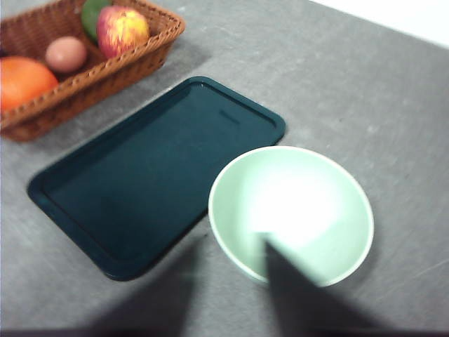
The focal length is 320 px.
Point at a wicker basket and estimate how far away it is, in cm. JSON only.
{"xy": [102, 77], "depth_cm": 36.4}
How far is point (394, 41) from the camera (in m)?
0.552
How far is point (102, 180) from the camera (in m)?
0.335
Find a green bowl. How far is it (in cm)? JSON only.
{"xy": [287, 196], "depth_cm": 33.9}
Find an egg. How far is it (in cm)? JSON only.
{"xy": [66, 54], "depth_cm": 41.5}
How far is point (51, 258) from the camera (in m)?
0.284
